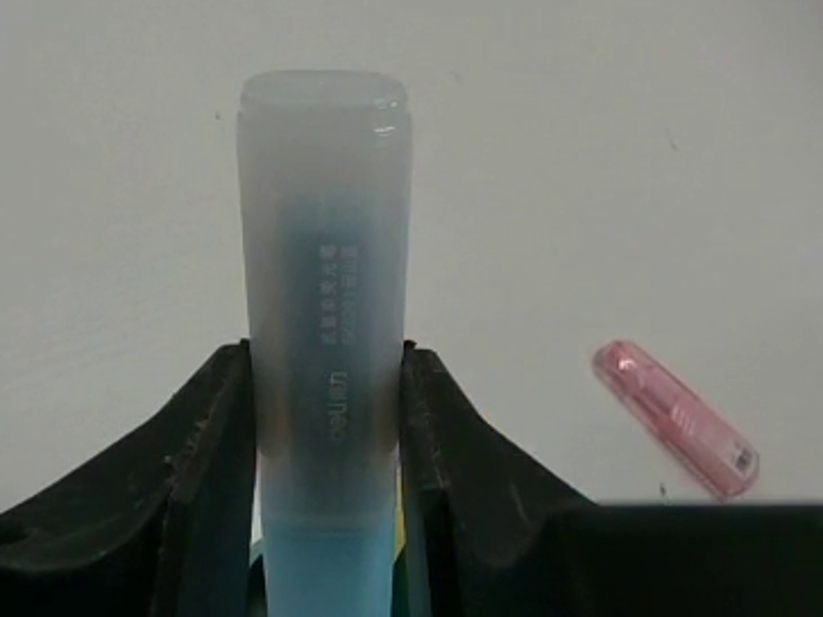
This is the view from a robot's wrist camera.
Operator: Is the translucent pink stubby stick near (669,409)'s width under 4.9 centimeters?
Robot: yes
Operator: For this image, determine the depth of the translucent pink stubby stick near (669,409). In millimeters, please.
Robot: roughly 389 millimeters
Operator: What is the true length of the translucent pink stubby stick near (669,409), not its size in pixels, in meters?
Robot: roughly 0.085 meters
